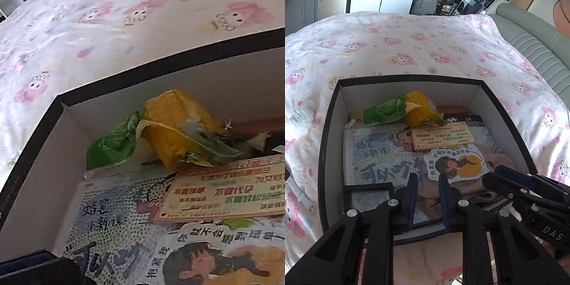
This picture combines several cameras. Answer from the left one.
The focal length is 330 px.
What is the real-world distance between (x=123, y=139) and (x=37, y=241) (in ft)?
0.389

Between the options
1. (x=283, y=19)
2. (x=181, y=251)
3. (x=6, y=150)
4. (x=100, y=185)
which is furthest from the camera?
(x=6, y=150)

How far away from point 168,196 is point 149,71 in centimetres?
10.7

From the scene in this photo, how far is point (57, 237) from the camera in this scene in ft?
0.958

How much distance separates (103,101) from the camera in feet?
1.030

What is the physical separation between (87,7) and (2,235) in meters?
0.635

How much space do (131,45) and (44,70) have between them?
203mm

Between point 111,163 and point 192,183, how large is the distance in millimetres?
67

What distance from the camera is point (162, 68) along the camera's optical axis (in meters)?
0.273

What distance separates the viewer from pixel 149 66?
10.86 inches

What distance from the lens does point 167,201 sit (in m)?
0.237

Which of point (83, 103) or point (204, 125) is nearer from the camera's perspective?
point (204, 125)

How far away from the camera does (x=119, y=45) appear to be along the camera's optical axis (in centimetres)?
53.0

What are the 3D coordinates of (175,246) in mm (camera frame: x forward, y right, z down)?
(196, 19, 63)

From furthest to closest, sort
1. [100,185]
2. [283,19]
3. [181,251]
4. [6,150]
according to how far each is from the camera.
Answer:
[6,150] > [283,19] > [100,185] > [181,251]

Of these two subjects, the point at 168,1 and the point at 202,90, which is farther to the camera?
the point at 168,1

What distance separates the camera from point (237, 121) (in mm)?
273

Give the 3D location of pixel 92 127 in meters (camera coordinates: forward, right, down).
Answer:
(0.343, -0.052, -0.016)

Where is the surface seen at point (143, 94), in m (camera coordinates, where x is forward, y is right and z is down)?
(0.294, 0.000, -0.042)

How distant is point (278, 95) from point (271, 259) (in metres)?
0.143

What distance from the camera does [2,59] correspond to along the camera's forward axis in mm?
875

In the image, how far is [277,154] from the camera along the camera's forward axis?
21.3 centimetres

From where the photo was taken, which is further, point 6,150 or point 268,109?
point 6,150
